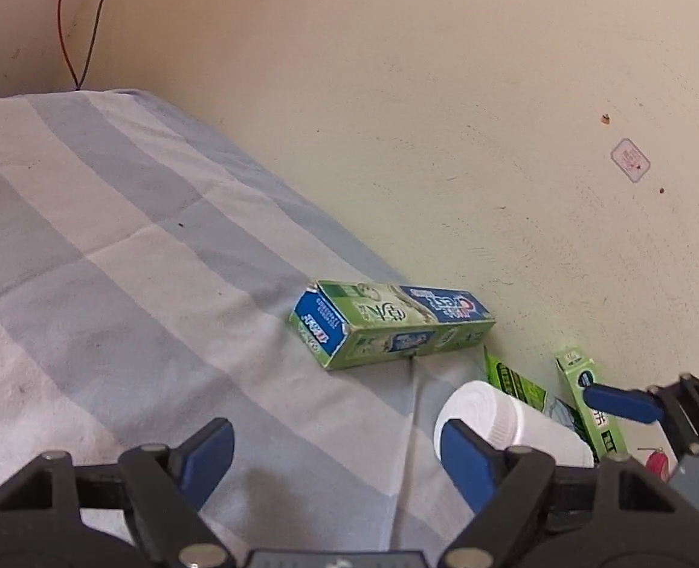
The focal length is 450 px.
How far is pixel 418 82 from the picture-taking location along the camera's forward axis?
345 millimetres

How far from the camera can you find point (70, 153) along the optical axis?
0.249 m

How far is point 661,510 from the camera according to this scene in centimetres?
6.4

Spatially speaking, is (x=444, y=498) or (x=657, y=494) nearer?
(x=657, y=494)

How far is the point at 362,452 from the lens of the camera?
20.9 centimetres

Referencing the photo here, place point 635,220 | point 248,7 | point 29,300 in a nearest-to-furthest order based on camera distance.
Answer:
point 29,300 < point 635,220 < point 248,7

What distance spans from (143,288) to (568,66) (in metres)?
0.343

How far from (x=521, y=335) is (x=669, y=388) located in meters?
0.181

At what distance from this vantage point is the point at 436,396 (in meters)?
0.284

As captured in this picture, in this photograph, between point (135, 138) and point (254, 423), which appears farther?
point (135, 138)

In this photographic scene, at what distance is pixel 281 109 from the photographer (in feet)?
1.270

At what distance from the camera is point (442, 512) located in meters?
0.206

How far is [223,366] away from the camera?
0.656 feet

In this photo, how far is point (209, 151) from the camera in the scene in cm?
36.5

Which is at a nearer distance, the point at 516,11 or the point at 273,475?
the point at 273,475

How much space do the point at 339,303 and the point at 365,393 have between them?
52mm

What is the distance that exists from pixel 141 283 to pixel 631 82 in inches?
14.96

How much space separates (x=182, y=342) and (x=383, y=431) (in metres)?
0.113

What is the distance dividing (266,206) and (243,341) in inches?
6.12

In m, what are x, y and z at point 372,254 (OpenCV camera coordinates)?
(0.020, -0.026, 0.404)

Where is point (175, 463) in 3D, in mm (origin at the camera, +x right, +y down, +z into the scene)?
(-40, 41, 92)

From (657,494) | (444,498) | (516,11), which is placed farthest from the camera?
(516,11)

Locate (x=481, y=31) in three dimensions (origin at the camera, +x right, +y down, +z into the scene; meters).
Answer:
(0.107, -0.206, 0.313)
